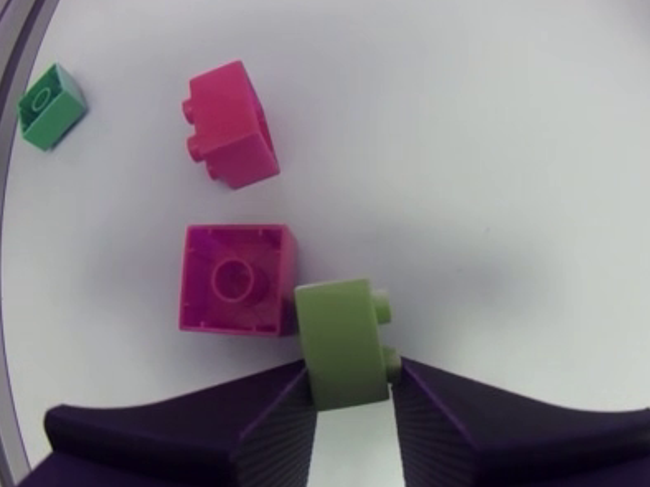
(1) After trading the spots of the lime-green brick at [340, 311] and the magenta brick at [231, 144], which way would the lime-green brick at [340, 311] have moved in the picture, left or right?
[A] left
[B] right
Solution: A
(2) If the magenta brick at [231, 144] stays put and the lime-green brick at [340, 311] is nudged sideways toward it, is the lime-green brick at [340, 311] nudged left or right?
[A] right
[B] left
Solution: B
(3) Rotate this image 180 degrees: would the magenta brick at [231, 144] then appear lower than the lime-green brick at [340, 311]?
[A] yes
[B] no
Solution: A
